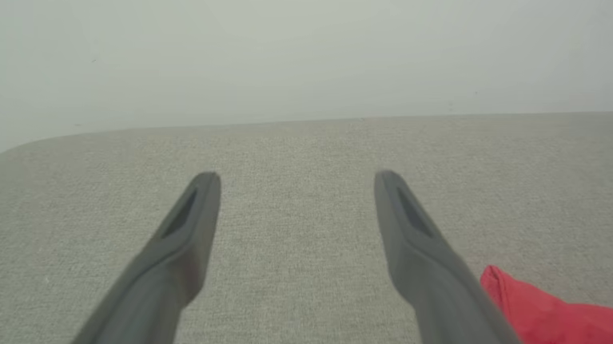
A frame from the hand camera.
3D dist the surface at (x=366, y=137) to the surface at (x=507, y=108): 371 millimeters.
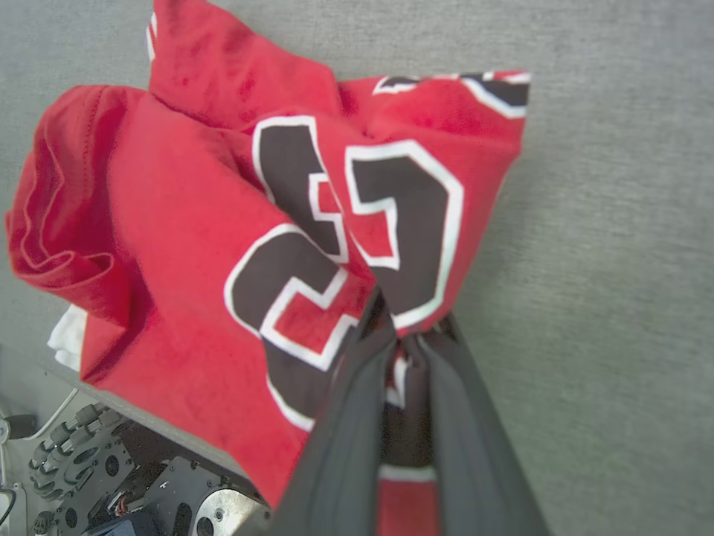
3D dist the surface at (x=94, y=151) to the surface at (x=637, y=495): 241 millimeters.
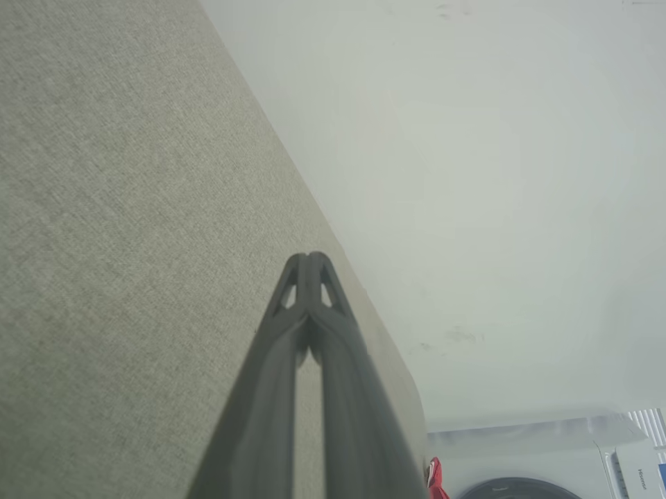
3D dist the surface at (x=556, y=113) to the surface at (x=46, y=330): 701 millimeters.
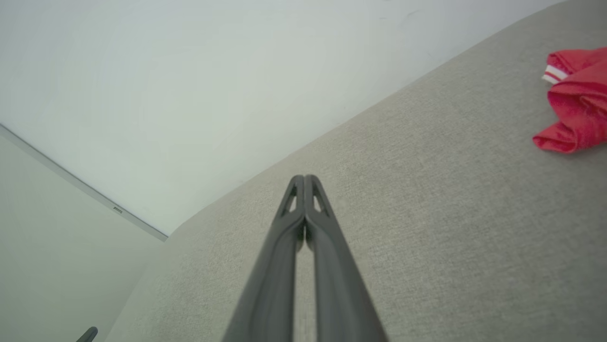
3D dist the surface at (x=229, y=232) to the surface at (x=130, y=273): 961 millimeters.
